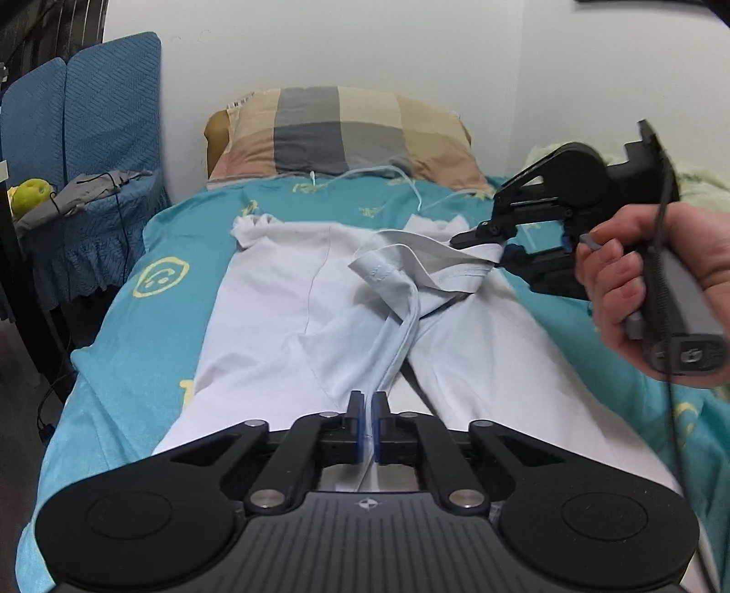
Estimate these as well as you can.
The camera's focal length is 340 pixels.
Q: Let me know the depth of the spot at (228, 60). A rough figure will do. Answer in a sentence.
A: I'd say 79 centimetres.
Q: Is the spot at (643, 315) nearer than 7 centimetres to the camera or not?
A: no
Q: The spot at (535, 353) or the spot at (581, 319): which one is farther away from the camera? Tell me briefly.
A: the spot at (581, 319)
Q: What's the straight distance from the spot at (90, 399) over to the spot at (581, 319)? A rough figure will do. Tell me briefly.
A: Close to 46 centimetres.
Q: What distance is the spot at (90, 399) from the camera at? A rough figure will do. Tell me briefly.
A: Roughly 18 centimetres from the viewpoint.
